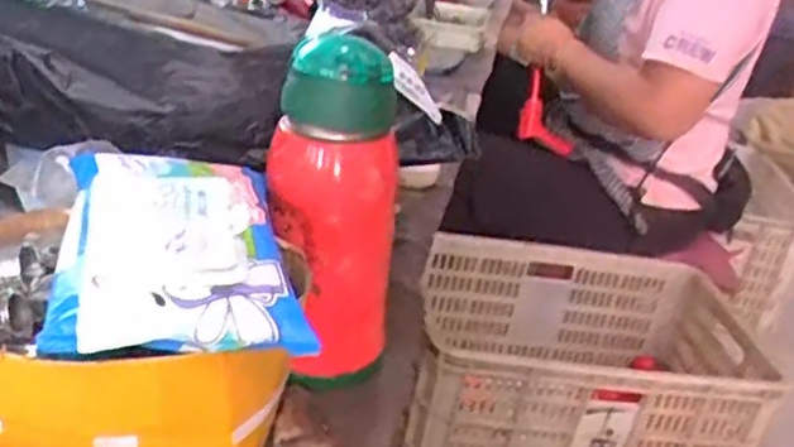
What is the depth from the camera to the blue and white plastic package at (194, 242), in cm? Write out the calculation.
Edge pixels: (35, 342), (319, 342)
True span across the view ≈ 14.0 cm
Apparent span = 319 − 35 = 284 px
Focal length ≈ 850 px
Depth = focal length × true span ÷ apparent span = 850 × 14.0 ÷ 284 = 41.9 cm
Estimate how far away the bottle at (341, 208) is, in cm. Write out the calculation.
Edge pixels: (332, 31), (332, 388)
True span across the view ≈ 21.3 cm
Apparent span = 388 − 31 = 357 px
Depth = focal length × true span ÷ apparent span = 850 × 21.3 ÷ 357 = 50.7 cm
